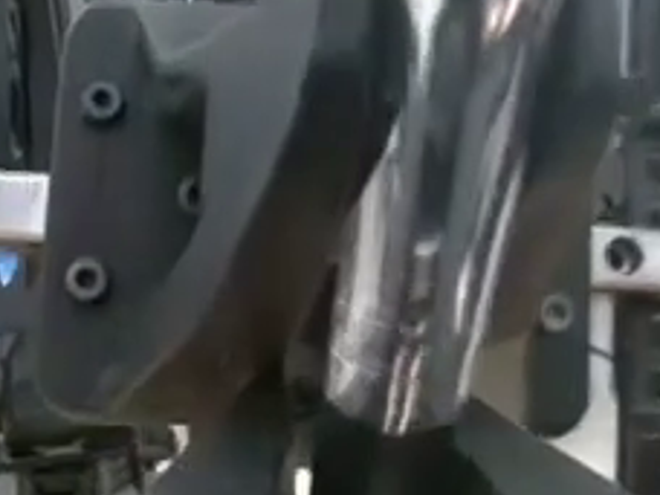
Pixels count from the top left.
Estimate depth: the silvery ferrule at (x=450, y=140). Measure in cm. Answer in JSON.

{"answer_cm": 8.1}

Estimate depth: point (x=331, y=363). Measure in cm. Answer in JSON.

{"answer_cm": 9.3}

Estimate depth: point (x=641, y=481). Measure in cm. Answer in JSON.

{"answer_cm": 58.2}

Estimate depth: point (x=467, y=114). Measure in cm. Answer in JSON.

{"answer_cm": 8.0}

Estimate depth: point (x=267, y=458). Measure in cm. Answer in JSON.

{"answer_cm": 8.2}

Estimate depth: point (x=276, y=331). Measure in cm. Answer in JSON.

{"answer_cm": 9.4}

